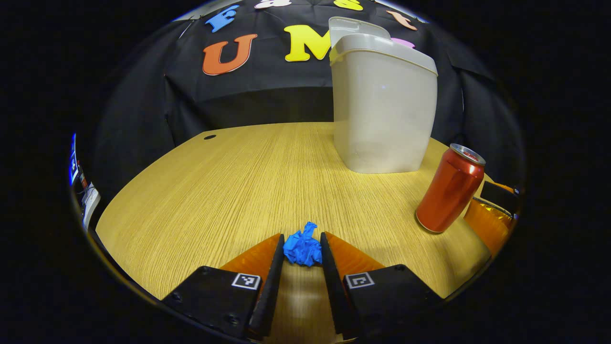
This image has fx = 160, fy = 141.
Depth to the surface at x=284, y=90, please. In centimeters, please. Number only. 55.5
Which is nearest the camera out of the surface at x=297, y=206 and the surface at x=368, y=148? surface at x=297, y=206
Could you tell me how far apart the surface at x=192, y=174 and the surface at x=234, y=127 really are? In centimeters, please. Number only. 43.3
Who is nearer to the camera, the surface at x=181, y=137 or the surface at x=378, y=230? surface at x=378, y=230
which one closer to camera, the surface at x=234, y=127 or the surface at x=192, y=174? surface at x=192, y=174
